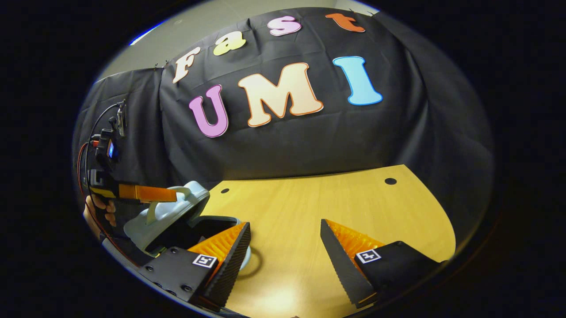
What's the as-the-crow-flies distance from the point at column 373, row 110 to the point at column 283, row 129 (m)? 0.456 m
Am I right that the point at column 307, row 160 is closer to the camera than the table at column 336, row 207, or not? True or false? false
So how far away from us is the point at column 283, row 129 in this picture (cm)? 65.5 cm
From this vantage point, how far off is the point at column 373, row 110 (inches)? 20.9 in
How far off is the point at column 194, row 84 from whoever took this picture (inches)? 25.1 in
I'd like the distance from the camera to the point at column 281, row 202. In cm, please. 56.4 cm
